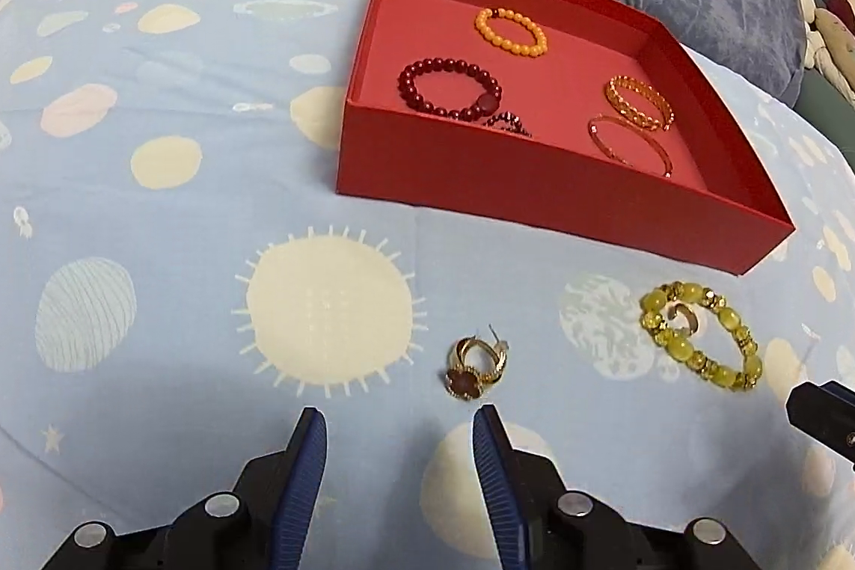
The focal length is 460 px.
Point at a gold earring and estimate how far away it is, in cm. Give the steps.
Pixel: (475, 369)
Endpoints: (447, 359), (503, 371)
Apparent size = sqrt((503 - 447)**2 + (371 - 359)**2) = 57 px
True size ~ 2.1 cm
Distance = focal length * true size / apparent size = 460 * 2.1 / 57 = 16.9 cm
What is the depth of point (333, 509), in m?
0.131
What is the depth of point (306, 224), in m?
0.182
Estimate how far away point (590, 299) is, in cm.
19.0
